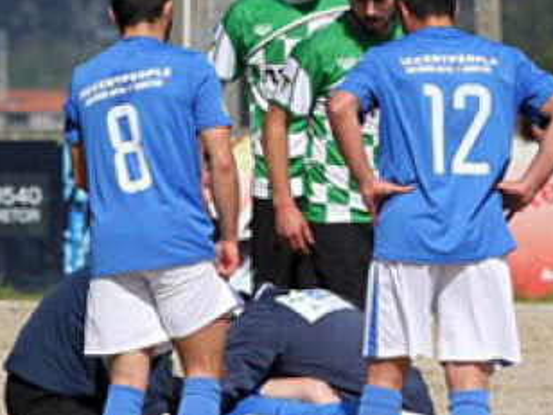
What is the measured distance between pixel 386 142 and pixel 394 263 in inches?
19.1

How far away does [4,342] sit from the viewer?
39810 millimetres

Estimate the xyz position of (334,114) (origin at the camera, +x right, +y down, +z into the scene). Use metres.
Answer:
(0.21, -0.33, 19.08)

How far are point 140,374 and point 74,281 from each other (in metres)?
1.53

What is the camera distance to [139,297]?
19455 mm

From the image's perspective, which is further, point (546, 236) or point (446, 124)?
point (546, 236)

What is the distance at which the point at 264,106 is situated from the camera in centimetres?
2270

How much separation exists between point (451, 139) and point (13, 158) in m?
29.9

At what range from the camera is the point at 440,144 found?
18.9 metres

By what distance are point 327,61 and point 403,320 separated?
3845 mm

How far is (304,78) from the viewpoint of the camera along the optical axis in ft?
74.4

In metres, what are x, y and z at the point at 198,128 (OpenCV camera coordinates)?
(-0.29, -0.29, 19.51)

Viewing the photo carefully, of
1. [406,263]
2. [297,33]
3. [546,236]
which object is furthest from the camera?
[546,236]

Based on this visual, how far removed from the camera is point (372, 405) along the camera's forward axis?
19049 mm

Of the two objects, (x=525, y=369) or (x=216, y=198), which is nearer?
(x=216, y=198)

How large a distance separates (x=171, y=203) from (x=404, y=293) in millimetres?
1023

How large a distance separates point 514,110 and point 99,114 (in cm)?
153

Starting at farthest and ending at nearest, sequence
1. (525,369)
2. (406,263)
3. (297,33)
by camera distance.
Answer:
(525,369) > (297,33) > (406,263)

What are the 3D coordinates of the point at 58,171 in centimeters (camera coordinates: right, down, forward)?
(-196, -32, 4798)

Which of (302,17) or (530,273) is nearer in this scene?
(302,17)

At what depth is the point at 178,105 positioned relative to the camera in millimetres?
19384

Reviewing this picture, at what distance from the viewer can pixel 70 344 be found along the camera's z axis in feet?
68.9

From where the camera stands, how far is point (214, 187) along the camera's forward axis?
19531mm
